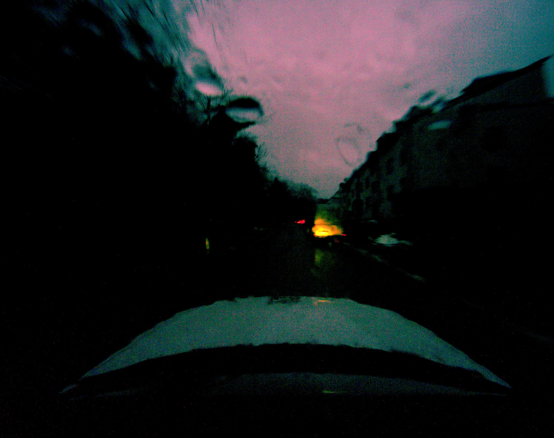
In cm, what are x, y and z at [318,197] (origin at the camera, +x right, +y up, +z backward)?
(235, 125, -1304)

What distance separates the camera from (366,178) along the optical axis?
30.5 m

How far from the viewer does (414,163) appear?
16888 millimetres

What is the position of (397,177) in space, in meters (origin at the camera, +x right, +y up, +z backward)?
(11.08, 3.81, -19.72)

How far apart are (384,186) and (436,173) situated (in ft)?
21.3

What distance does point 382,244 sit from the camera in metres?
11.9

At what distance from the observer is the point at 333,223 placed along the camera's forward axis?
12.9 m

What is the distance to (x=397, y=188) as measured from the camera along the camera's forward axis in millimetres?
19724

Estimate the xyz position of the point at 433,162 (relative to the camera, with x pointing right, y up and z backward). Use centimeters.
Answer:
(1235, 441, -1672)

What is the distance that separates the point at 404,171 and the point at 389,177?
3232 mm

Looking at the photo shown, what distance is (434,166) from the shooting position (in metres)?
16.7

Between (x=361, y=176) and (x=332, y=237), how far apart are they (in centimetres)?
2233

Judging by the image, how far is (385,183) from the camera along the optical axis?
22.5m

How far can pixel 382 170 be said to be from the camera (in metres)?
23.6

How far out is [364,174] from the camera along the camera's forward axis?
30069mm
